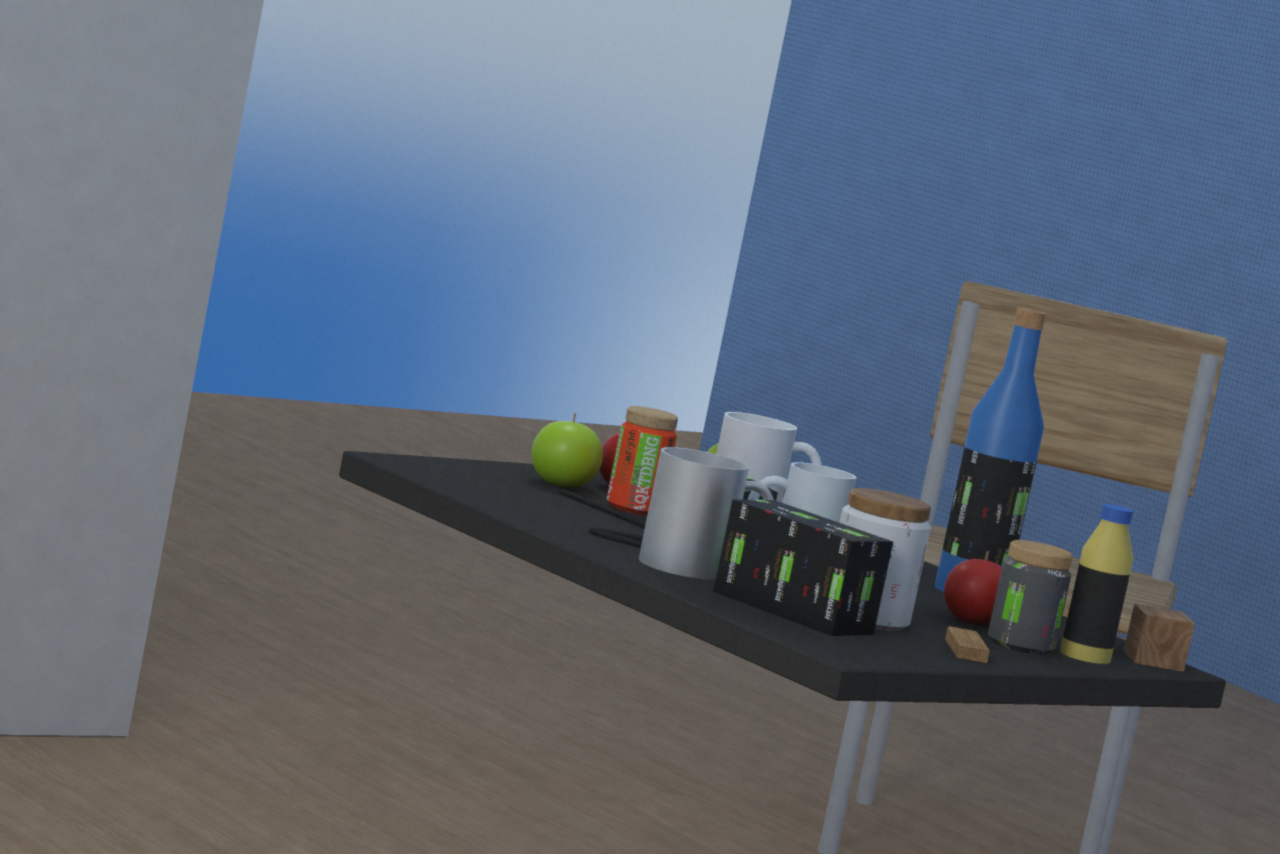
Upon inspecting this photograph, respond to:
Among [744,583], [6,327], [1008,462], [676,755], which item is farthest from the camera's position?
[676,755]

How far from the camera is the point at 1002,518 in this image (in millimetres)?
3827

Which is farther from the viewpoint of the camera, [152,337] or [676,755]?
[676,755]

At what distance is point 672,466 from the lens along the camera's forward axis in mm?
3644

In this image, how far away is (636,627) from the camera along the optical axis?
22.898 feet

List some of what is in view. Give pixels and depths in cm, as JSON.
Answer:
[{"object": "jar", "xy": [639, 457], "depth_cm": 393.0}, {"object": "box", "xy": [803, 567], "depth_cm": 352.0}]

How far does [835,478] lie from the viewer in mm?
3725

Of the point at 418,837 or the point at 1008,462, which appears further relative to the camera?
the point at 418,837

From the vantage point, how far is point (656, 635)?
6.94 m

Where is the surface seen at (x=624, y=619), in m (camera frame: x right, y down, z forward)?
(-0.029, 0.363, 7.031)

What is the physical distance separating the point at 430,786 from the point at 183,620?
0.91 m

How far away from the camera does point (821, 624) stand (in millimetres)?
3504

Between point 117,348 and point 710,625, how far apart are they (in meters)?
1.97

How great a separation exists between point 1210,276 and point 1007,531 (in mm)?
4051

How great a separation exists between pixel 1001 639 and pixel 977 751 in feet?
9.61

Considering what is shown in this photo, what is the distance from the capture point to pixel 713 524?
143.45 inches

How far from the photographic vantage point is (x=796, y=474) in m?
3.74

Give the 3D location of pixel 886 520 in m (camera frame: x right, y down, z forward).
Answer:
(0.235, 0.089, 3.553)
